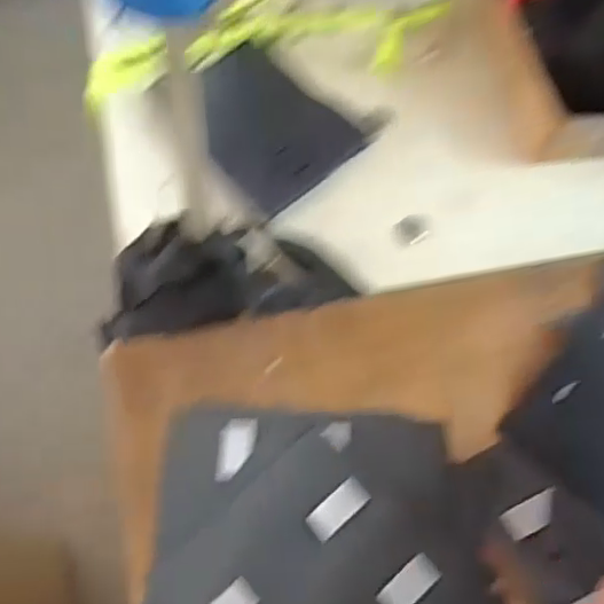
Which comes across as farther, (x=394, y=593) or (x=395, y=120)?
(x=395, y=120)

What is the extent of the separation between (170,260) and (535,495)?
314mm

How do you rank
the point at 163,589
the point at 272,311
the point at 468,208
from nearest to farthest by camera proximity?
the point at 163,589
the point at 272,311
the point at 468,208

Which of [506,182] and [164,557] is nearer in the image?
[164,557]

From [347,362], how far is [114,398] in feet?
0.597

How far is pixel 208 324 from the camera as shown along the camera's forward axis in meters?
0.522

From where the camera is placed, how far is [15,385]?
1.564 meters

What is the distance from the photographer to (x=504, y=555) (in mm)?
466

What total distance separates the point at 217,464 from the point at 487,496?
0.639 ft

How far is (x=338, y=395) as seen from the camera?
51.5 centimetres

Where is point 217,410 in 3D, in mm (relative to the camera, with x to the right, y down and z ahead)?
(-64, 82, 497)

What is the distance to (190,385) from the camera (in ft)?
1.658

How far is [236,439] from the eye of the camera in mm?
485

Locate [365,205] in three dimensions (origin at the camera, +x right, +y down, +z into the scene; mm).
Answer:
(53, -82, 581)

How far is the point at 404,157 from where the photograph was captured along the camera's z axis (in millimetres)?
594

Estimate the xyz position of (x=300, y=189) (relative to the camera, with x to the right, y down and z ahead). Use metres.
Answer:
(-0.002, -0.096, 0.579)

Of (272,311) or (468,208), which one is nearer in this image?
(272,311)

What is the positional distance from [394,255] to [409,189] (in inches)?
2.32

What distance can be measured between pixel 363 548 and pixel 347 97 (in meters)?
0.402

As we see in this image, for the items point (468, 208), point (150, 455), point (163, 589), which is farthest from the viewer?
point (468, 208)

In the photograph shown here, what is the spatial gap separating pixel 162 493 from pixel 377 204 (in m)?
0.298

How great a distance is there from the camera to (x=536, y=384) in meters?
0.506

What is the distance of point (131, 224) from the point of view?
0.565m
